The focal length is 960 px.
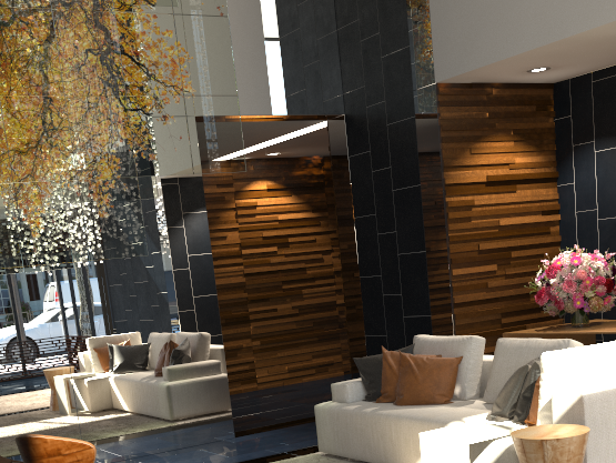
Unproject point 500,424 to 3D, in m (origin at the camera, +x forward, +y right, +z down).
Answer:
(5.56, 1.14, 1.12)

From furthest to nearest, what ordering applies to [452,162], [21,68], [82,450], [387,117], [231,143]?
[387,117]
[452,162]
[231,143]
[21,68]
[82,450]

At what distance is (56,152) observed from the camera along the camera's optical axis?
709cm

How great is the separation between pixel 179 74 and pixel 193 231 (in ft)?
4.83

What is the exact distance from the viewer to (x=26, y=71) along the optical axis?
704 centimetres

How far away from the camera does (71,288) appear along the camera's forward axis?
26.1ft

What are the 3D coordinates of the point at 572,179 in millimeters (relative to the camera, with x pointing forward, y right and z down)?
(8755, 2328, -438)

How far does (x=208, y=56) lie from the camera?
25.4 feet

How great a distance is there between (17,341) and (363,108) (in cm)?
374

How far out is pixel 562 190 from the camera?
8.86 metres

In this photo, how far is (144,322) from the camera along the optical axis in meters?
8.25

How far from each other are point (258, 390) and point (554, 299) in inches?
201

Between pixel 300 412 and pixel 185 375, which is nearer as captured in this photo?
pixel 185 375

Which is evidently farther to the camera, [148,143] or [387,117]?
[387,117]

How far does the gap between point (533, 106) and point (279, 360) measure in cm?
490

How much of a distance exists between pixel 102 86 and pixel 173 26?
0.74 metres

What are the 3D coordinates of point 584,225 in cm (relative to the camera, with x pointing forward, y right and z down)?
(864, 243, -4)

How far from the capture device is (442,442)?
517 centimetres

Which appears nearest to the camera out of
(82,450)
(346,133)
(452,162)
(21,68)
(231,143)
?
(82,450)

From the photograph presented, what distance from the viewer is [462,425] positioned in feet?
17.8

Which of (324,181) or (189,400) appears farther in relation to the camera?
(324,181)

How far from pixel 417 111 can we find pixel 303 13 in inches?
61.0

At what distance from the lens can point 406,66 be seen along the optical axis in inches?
339
